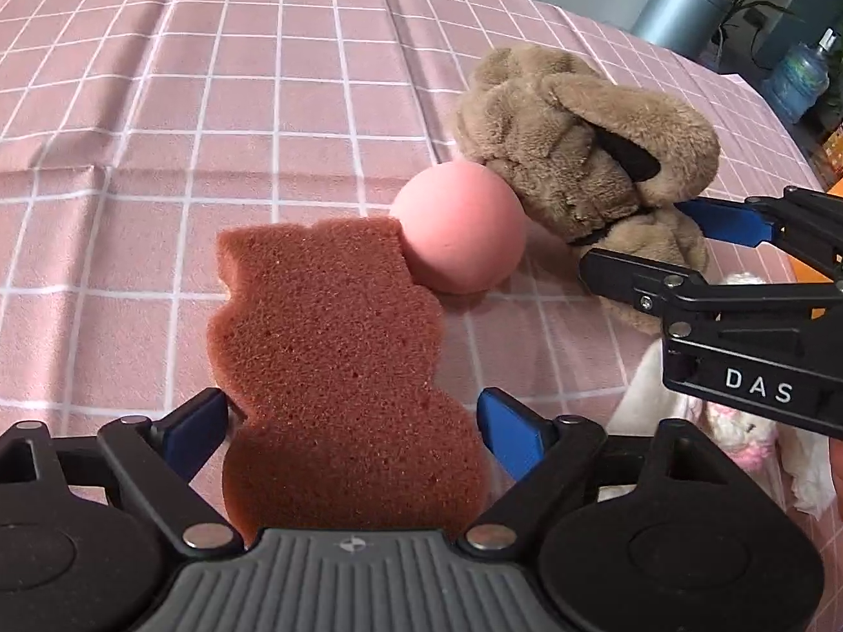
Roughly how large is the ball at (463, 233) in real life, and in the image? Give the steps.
Actual size ≈ 5.0 cm
Endpoints: (441, 164), (483, 291)
Apparent size = sqrt((483 - 441)^2 + (291 - 164)^2) = 134 px
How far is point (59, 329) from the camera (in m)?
0.159
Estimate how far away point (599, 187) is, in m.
0.160
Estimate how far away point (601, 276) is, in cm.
16.6
